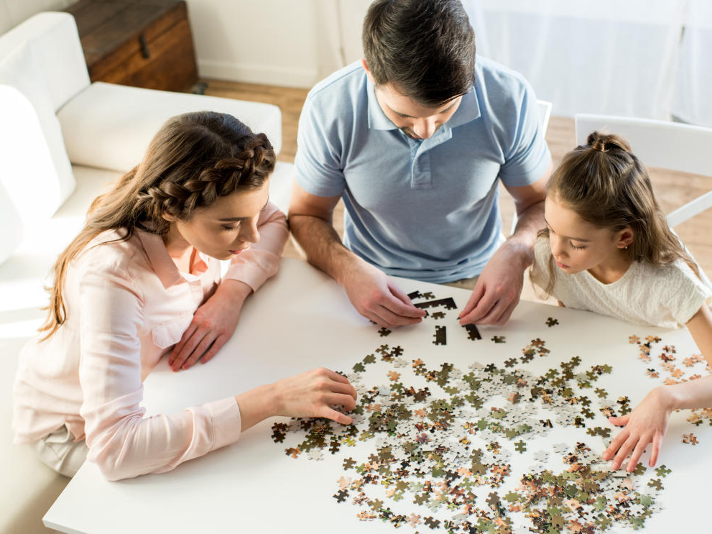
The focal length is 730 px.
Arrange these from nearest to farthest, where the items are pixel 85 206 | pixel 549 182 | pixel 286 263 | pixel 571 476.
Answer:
pixel 571 476
pixel 549 182
pixel 286 263
pixel 85 206

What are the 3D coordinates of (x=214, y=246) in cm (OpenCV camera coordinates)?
(-29, -4, 149)

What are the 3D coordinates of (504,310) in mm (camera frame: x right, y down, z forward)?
(317, 92, 1558)

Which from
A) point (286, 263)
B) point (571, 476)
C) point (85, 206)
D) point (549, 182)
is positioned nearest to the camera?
point (571, 476)

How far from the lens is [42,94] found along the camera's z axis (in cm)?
253

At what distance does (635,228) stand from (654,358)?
0.27 metres

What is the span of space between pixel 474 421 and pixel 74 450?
98cm

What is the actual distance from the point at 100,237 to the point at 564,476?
985mm

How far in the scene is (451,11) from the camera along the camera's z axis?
144cm

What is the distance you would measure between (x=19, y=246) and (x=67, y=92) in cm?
75

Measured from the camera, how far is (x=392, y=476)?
4.26 ft

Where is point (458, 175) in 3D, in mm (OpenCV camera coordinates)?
(258, -229, 1823)

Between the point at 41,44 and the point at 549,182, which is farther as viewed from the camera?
the point at 41,44

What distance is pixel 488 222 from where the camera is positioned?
2099mm

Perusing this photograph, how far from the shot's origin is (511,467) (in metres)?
1.30

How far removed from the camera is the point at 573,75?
3.87 metres

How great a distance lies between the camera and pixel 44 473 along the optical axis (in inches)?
71.6

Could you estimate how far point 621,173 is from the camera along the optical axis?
147 centimetres

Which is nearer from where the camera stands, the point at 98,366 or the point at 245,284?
the point at 98,366

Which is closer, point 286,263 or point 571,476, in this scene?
point 571,476

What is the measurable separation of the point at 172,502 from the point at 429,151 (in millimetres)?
985

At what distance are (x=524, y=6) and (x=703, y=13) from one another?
33.9 inches

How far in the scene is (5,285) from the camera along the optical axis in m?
2.32
